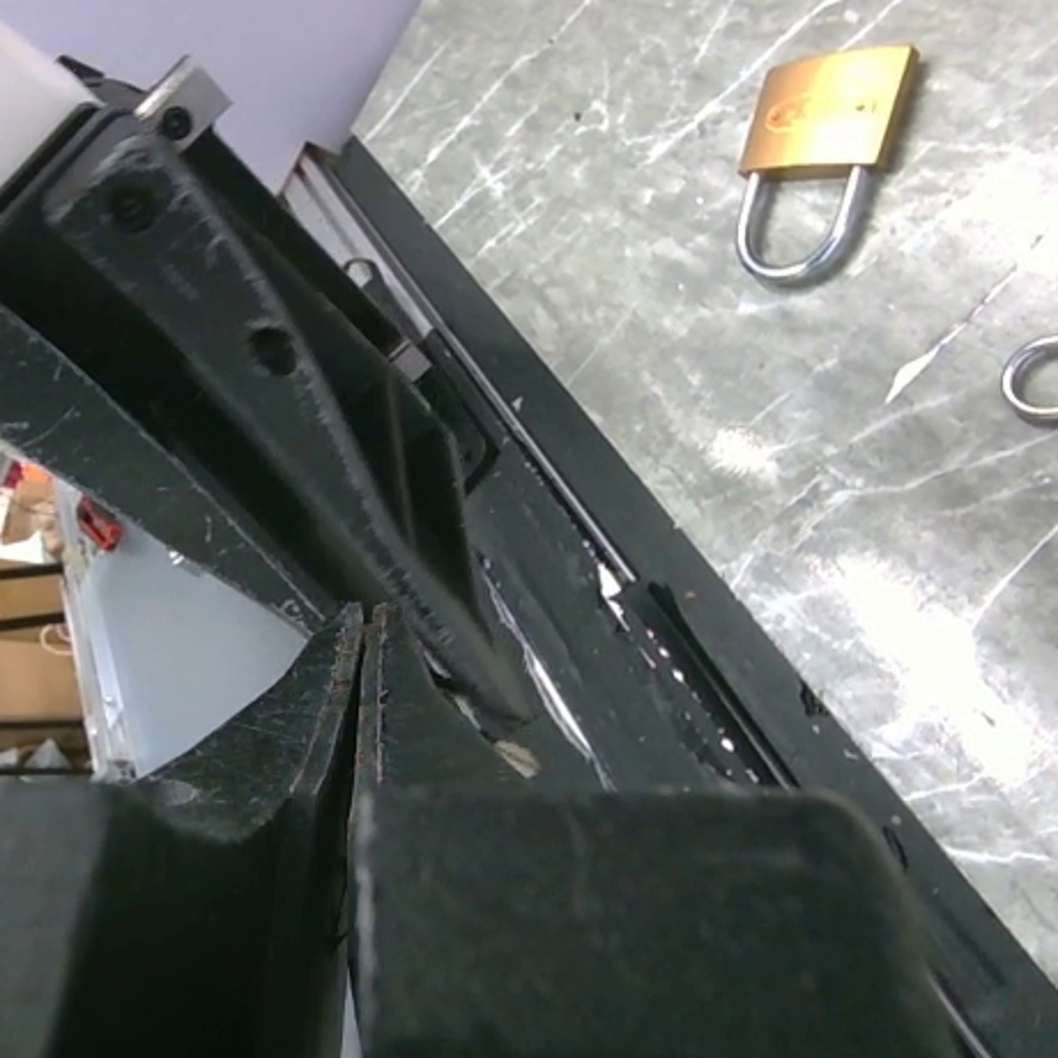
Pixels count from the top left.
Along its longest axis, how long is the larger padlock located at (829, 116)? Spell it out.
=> ten centimetres
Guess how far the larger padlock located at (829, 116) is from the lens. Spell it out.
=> thirty-nine centimetres
